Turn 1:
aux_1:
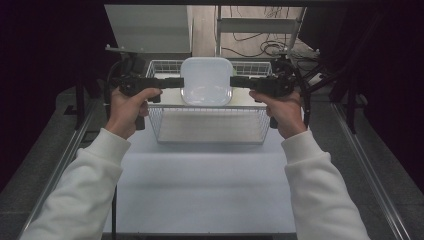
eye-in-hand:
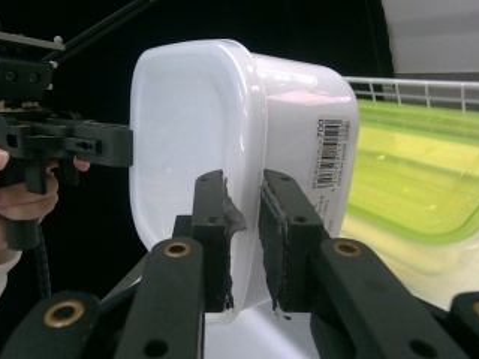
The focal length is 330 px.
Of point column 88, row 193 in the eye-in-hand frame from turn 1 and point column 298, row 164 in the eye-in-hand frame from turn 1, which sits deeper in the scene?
point column 88, row 193 in the eye-in-hand frame from turn 1
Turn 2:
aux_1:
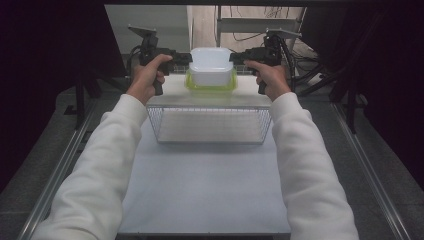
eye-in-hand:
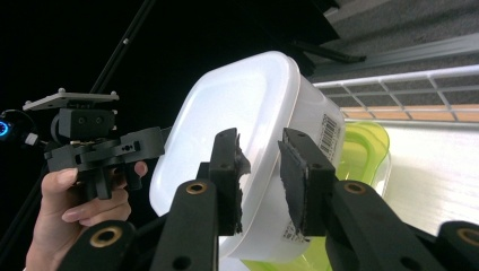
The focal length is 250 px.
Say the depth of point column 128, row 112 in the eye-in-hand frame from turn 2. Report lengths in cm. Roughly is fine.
106
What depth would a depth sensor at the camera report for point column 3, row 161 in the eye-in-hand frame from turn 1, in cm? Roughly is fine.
19
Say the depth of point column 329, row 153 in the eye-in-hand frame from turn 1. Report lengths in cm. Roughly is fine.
14
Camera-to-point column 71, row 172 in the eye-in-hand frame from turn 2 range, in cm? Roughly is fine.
20
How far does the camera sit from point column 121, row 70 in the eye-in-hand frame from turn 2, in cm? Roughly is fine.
103
